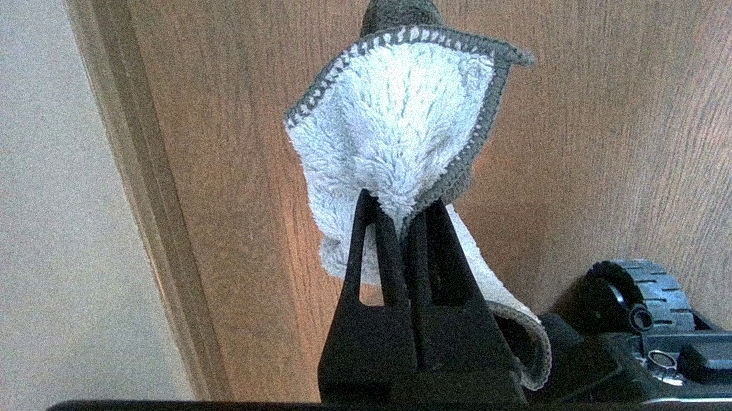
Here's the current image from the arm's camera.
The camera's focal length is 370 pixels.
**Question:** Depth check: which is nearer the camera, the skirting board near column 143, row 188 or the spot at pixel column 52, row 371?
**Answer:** the spot at pixel column 52, row 371

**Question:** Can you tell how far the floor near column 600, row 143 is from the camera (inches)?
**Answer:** 18.4 in

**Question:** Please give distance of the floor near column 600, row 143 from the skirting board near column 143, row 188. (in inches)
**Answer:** 21.9 in

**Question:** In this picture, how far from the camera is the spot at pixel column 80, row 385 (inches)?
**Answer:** 14.0 in

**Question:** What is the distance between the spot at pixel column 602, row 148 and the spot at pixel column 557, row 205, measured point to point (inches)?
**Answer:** 3.5 in

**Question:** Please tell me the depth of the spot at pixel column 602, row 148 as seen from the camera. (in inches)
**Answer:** 18.5 in

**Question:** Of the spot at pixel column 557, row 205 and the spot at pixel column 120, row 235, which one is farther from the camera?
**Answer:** the spot at pixel column 557, row 205

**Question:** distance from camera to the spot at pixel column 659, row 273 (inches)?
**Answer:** 17.8 in

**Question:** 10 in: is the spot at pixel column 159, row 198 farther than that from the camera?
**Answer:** yes

